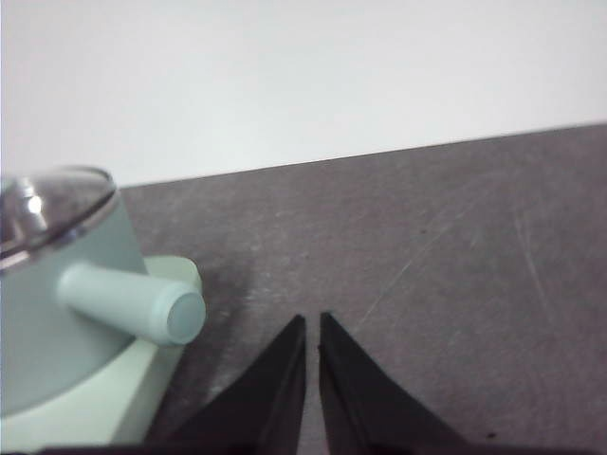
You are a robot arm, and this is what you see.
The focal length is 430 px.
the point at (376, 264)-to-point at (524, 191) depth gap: 8.6 centimeters
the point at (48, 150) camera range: 76.7 centimeters
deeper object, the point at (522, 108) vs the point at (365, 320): the point at (522, 108)
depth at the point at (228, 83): 69.1 centimeters
